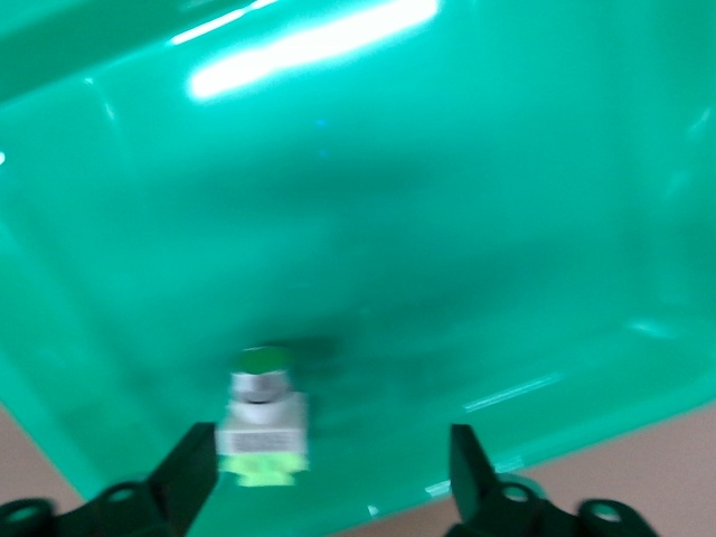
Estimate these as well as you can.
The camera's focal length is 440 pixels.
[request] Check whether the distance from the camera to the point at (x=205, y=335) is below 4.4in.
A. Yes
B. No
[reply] B.
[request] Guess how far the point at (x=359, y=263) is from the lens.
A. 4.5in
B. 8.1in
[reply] B.
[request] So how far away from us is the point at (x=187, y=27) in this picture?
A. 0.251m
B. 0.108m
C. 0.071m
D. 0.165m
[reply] D.
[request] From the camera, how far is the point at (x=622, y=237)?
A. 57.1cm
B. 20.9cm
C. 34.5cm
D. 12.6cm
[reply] B.
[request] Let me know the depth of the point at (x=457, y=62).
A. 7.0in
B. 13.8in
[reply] A.
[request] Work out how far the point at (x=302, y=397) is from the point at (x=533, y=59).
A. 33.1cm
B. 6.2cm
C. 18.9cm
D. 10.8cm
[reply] C.
